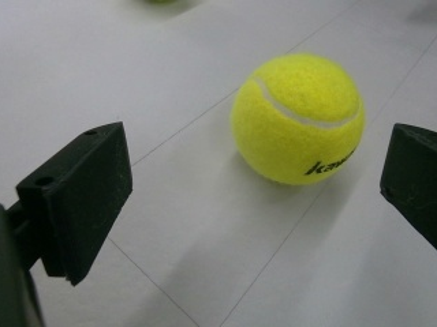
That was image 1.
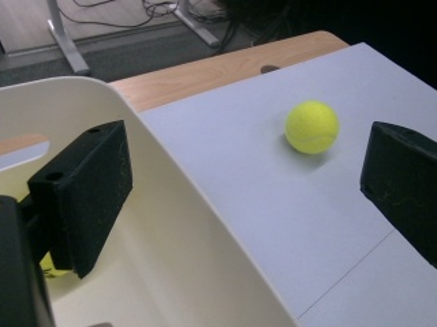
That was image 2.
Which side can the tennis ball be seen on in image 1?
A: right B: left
A: right
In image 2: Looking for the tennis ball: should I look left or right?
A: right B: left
A: right
